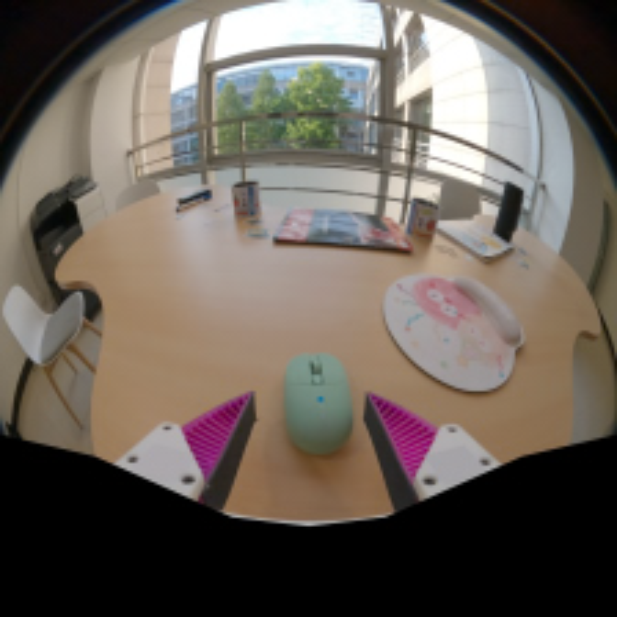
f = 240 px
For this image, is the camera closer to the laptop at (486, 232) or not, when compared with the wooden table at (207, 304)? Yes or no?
no
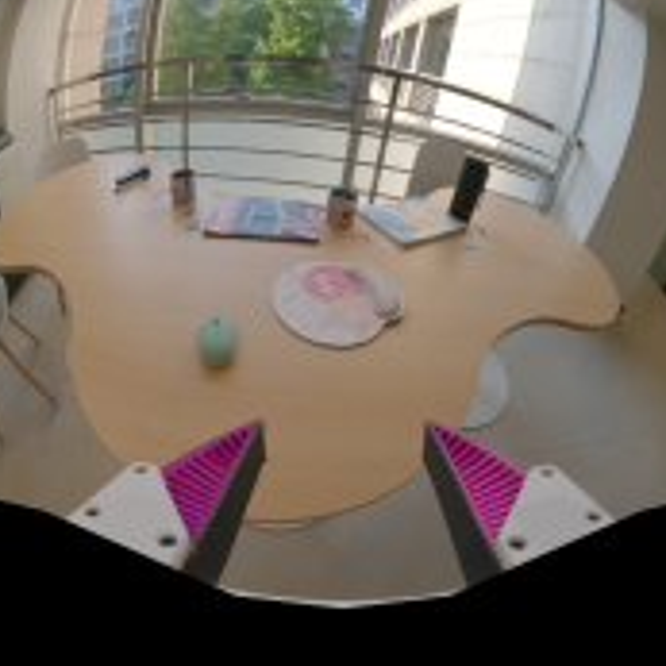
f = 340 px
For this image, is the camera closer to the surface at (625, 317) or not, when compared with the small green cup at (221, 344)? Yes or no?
no
